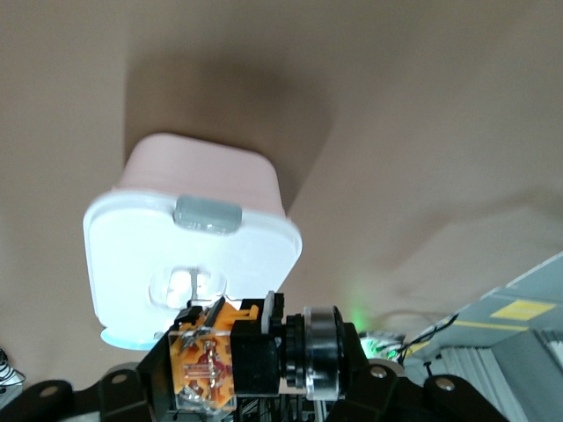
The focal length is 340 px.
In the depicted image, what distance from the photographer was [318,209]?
0.577 meters

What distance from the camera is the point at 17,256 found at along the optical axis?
0.619 meters

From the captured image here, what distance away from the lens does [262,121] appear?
438 millimetres

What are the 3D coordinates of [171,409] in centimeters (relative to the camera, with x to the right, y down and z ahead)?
(-4.5, 7.9, 13.6)

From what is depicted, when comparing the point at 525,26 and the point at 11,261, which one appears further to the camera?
the point at 11,261

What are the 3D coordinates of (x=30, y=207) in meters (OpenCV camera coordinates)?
(-0.394, -0.008, 0.525)

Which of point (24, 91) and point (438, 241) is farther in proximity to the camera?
point (438, 241)

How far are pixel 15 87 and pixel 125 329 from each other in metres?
0.353

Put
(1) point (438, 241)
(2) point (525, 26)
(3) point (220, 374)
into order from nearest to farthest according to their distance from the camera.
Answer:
(3) point (220, 374), (2) point (525, 26), (1) point (438, 241)

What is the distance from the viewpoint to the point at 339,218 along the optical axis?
598mm

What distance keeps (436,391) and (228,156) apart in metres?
0.381

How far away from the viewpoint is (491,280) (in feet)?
2.689

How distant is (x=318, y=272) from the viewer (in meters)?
0.733

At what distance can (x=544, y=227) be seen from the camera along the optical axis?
2.160 feet

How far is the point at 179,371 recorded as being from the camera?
0.420 feet

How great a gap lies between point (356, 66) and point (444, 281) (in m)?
0.613

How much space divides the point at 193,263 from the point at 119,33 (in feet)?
0.837

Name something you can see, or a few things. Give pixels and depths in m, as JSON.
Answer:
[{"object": "white box", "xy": [177, 265], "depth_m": 0.395}, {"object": "switch", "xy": [203, 362], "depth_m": 0.127}]
